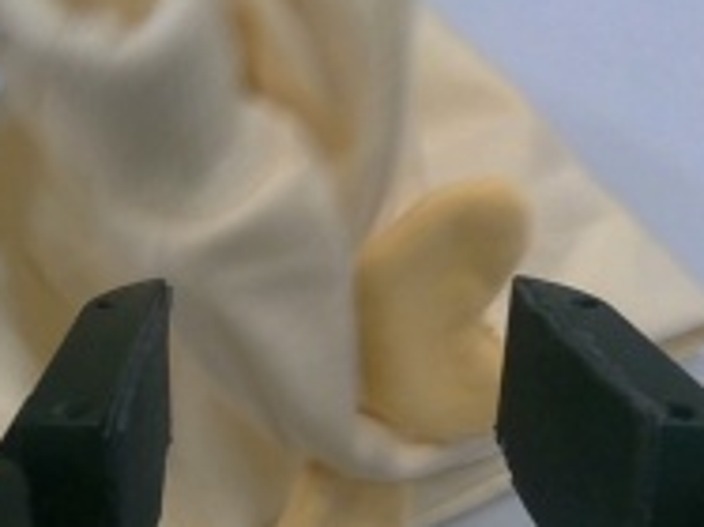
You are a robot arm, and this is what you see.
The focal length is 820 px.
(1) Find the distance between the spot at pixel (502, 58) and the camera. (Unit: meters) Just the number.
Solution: 0.269
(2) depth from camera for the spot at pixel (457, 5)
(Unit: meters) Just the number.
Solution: 0.283
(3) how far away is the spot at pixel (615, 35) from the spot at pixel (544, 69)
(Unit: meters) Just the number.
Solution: 0.030
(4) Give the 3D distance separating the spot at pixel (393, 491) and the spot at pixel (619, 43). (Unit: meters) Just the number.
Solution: 0.182
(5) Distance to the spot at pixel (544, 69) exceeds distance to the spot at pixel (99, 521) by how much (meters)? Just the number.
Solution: 0.199
